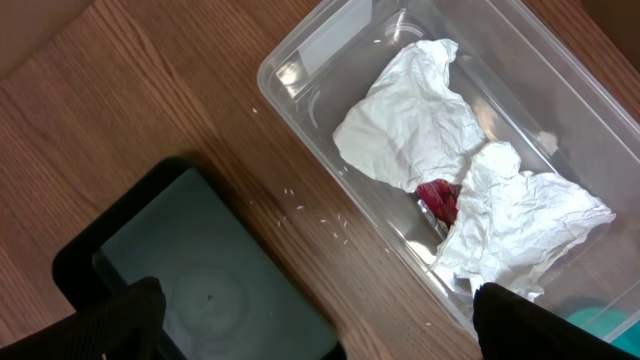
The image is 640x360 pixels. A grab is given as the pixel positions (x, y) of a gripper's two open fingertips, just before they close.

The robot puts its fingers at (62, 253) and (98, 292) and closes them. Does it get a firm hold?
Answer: No

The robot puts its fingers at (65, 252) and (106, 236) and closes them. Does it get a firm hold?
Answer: No

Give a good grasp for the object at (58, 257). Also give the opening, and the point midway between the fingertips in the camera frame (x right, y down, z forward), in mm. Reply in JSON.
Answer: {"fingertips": [[82, 224], [116, 240]], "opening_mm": 43, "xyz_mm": [-244, 57, 354]}

